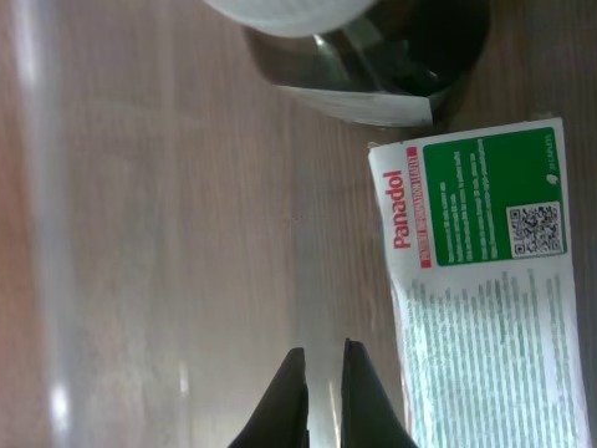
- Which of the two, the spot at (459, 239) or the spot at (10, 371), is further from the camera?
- Comparing the spot at (459, 239) with the spot at (10, 371), the object at greater depth is the spot at (10, 371).
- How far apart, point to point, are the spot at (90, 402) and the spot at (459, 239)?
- The distance from the spot at (90, 402) to the spot at (459, 239) is 0.188 meters.
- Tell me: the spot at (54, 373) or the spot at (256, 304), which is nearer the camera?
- From the camera's viewpoint, the closer of the spot at (54, 373) and the spot at (256, 304) is the spot at (256, 304).
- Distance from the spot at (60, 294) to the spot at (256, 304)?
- The distance separating the spot at (256, 304) and the spot at (60, 294) is roughly 0.102 meters.
